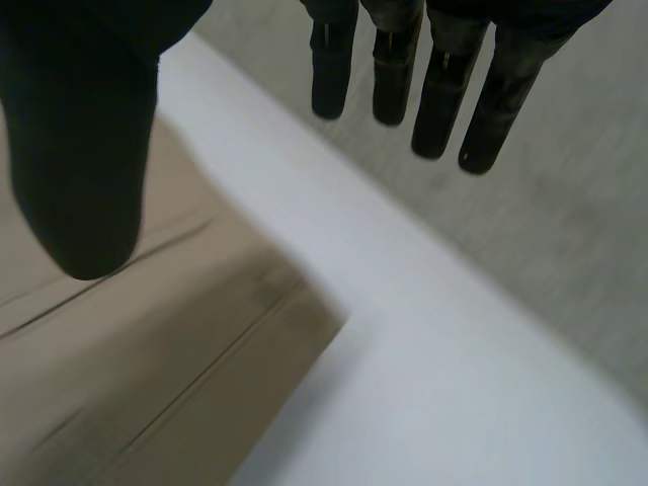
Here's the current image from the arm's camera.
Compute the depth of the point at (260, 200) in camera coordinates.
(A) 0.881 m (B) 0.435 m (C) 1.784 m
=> B
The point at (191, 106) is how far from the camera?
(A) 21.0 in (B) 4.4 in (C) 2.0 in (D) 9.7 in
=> A
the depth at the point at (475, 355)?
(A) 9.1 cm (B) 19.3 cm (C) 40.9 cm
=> C
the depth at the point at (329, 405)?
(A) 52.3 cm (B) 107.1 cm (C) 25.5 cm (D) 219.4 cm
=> C
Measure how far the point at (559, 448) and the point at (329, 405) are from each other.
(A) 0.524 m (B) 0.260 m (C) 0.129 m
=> B
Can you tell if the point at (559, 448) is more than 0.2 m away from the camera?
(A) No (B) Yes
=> B
